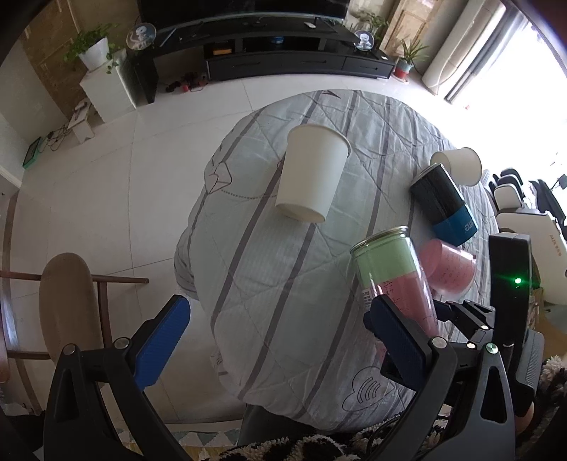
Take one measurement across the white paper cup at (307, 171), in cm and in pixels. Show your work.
True size ≈ 5.9 cm
Edges: (283, 163), (338, 183)
Size in the image = √((338 - 283)² + (183 - 163)²) = 59 px
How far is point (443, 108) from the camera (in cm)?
156.1
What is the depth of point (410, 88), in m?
1.55
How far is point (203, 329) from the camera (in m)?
0.82
